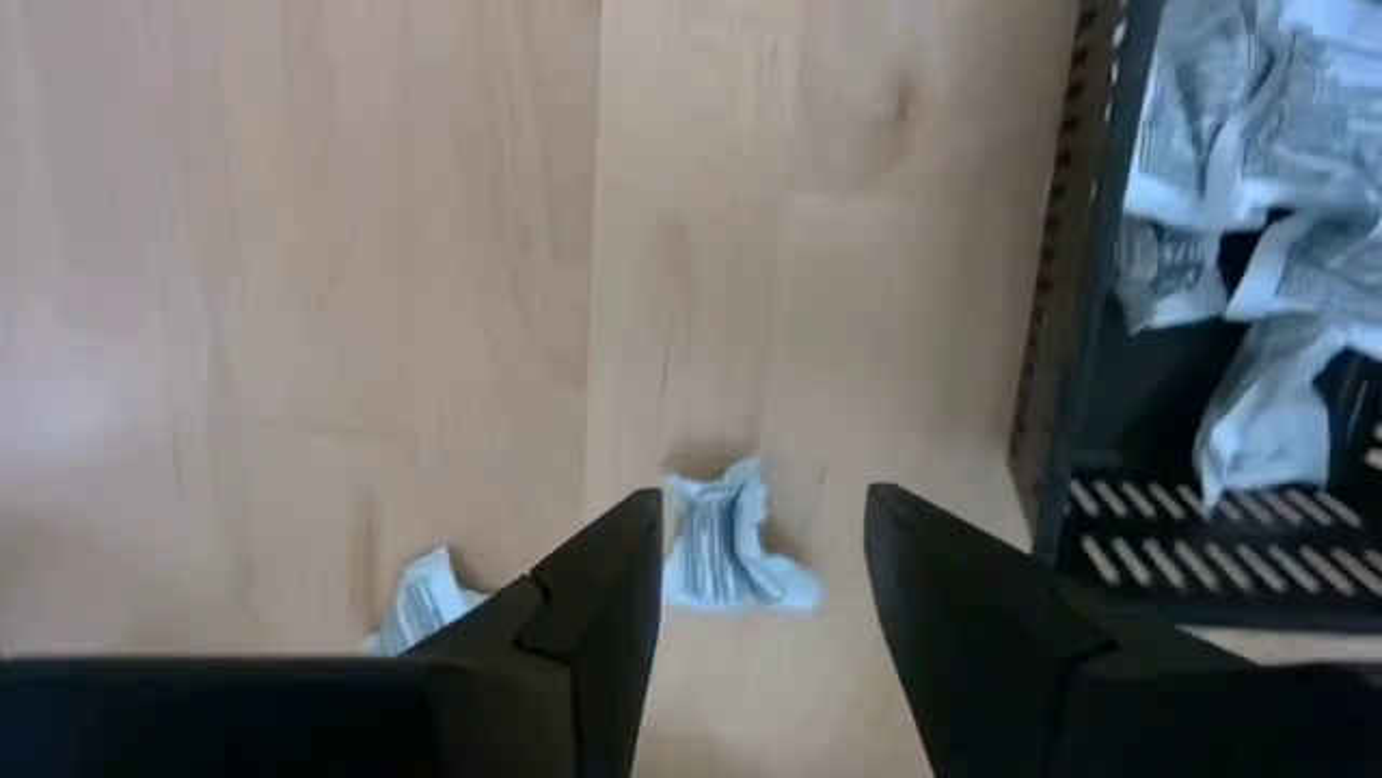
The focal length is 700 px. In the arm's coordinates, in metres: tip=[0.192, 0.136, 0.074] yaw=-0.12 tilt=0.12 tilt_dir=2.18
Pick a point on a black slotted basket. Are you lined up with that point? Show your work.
Black slotted basket: at (1268, 560)
Spot straight below the gripper: (757, 386)
Gap right in the image ≈ 0.114 m
Gap up in the image ≈ -0.031 m
Image right, in the arm's axes = (cos(yaw), sin(yaw)) = (cos(-0.12), sin(-0.12)) = (0.993, -0.120)
Image up, in the arm's axes = (-sin(yaw), cos(yaw)) = (0.120, 0.993)
Move = gap right × image right + gap up × image up = 0.114 × (0.993, -0.120) + (-0.031) × (0.120, 0.993) = (0.109, -0.044) m
Target = tip + move = (0.192, 0.136) + (0.109, -0.044) = (0.301, 0.092) m
Length of the move = √(0.109² + (-0.044)²) = 0.118 m
Lined up (within 0.02 m)? 0.118 ≥ 0.02, so no
